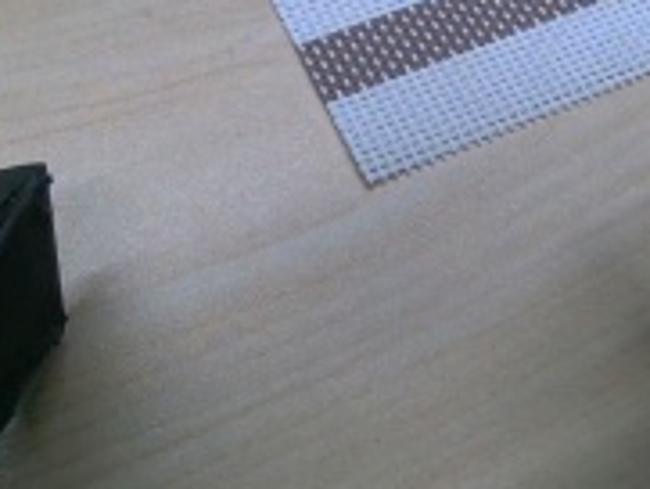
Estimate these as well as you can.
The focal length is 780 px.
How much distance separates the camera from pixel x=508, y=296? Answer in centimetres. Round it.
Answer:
11 centimetres
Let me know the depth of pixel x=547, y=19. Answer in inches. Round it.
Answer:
5 inches
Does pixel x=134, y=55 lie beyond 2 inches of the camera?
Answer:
yes
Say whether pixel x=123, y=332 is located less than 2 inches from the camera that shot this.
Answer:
no
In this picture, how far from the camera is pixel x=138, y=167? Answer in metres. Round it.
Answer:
0.11 metres
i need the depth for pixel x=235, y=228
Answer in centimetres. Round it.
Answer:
11 centimetres
